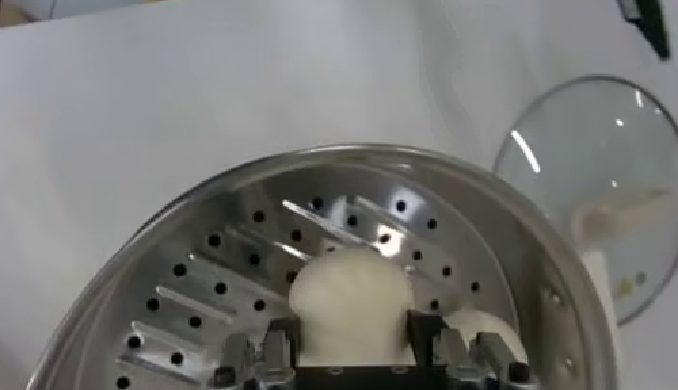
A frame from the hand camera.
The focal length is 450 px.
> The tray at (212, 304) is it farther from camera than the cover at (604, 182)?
no
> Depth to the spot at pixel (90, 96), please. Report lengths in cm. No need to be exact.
36cm
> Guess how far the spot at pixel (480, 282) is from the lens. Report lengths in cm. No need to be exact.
30cm
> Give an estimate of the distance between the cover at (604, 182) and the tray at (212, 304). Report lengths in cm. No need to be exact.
47cm
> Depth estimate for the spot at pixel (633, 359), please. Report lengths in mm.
536mm
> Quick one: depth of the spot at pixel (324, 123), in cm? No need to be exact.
42cm
